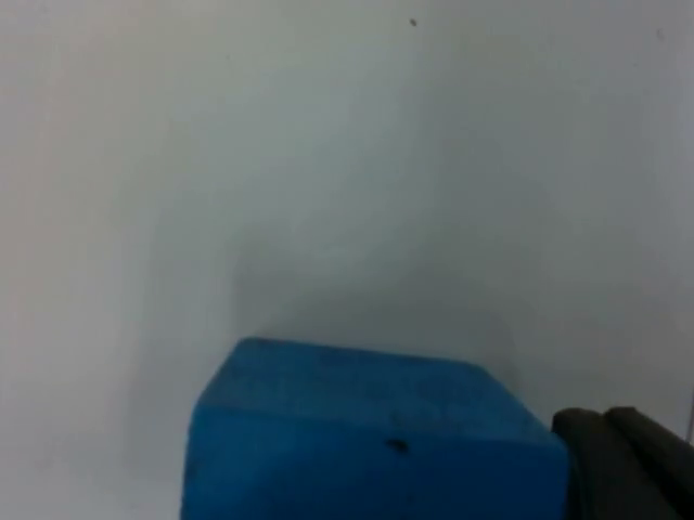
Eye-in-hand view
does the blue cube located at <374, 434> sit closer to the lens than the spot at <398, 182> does yep
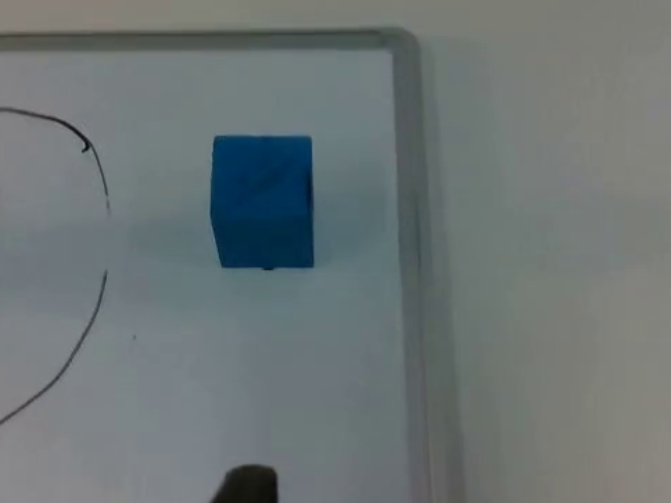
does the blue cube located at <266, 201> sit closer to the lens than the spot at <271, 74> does yep
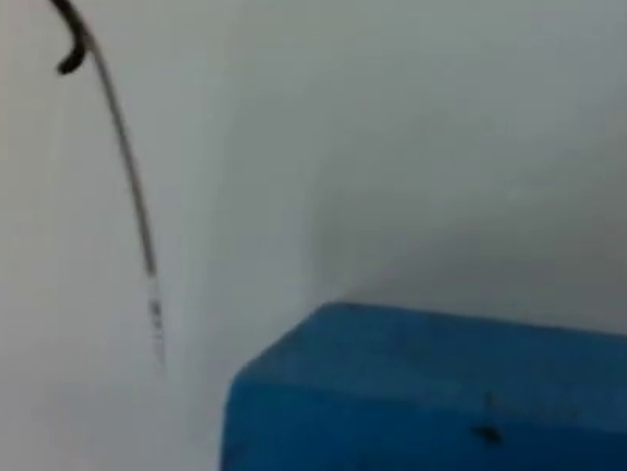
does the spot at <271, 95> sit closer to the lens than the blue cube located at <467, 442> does nope
